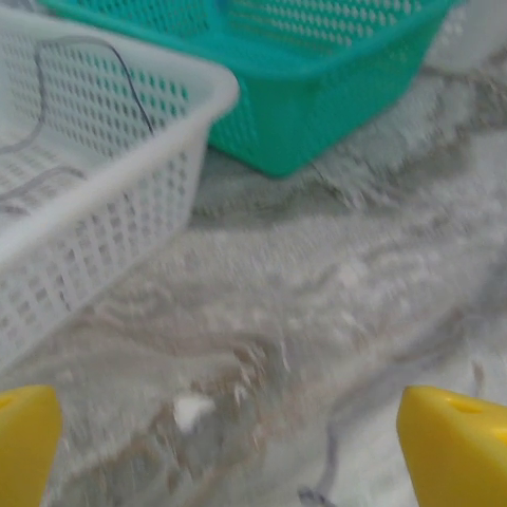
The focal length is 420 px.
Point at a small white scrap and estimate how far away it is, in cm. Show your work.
Location: (191, 406)
Opposite edges: (175, 422), (203, 395)
Size in the image = sqrt((203 - 175)^2 + (422 - 395)^2) = 39 px
Real size: about 2.0 cm
Depth = focal length * real size / size in the image = 420 * 2.0 / 39 = 21.5 cm
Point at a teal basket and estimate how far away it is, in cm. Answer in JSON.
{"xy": [318, 66], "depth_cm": 23.9}
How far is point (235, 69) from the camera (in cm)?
25.0
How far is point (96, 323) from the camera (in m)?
0.257
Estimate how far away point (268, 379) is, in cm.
22.2
